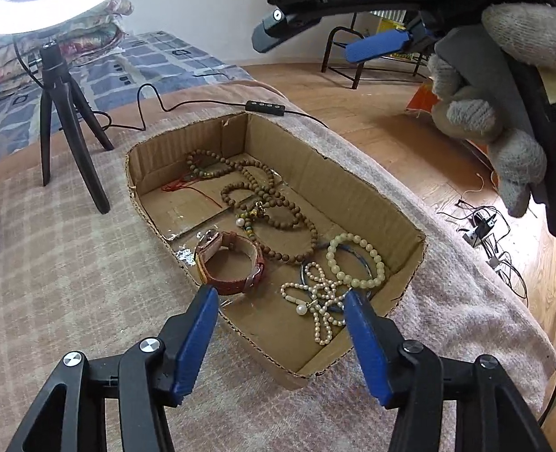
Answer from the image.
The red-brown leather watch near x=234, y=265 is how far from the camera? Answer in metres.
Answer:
0.240 metres
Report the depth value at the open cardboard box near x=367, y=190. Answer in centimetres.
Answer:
25.1 centimetres
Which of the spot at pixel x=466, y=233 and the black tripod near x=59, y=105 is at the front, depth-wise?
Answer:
The black tripod near x=59, y=105
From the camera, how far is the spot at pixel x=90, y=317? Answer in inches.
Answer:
7.3 inches
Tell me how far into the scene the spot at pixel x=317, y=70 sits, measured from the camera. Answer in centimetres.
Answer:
175.0 centimetres
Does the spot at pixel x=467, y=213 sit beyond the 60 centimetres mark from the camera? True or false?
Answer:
True
